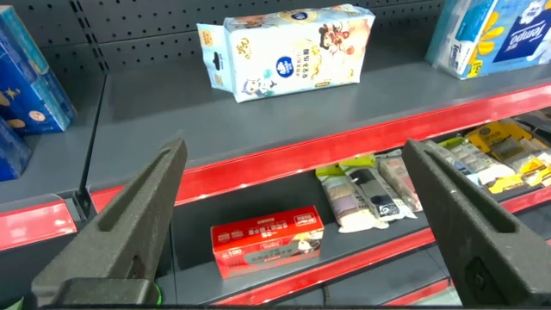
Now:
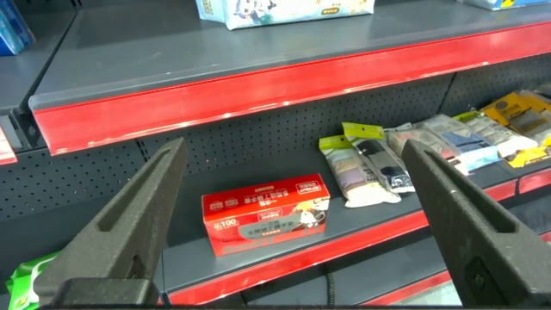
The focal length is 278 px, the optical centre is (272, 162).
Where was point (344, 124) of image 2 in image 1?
hidden
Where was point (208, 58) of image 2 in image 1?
[222, 139]
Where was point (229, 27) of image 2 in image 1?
[237, 100]
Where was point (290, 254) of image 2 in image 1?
[289, 277]
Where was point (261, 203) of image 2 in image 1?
[263, 235]
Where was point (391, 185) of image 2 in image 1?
[379, 213]
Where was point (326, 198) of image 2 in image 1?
[321, 229]
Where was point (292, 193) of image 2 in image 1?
[290, 225]
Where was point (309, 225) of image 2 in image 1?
[306, 251]
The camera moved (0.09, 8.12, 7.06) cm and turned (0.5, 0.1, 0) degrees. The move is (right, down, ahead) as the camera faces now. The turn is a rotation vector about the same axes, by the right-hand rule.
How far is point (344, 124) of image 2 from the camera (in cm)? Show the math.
Same point in image 1: hidden, so can't triangulate
Depth by eye ~ 71.7 cm
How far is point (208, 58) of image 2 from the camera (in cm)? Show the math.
Same point in image 1: (222, 139)
Lens distortion: small
Corrected for the turn = (222, 139) rotated by (-0.5, -0.1, 0) degrees = (222, 141)
Disparity in y = 141 - 58 = 83 px
Pixels from centre = 141 - 162 = -21 px
Depth = (focal length * move down - pixels from centre * move ahead) / disparity = (278 * 8.12 - (-21) * 7.06) / 83 = (2257.36 - (-148.26)) / 83 = 2405.62 / 83 = 29.0 cm
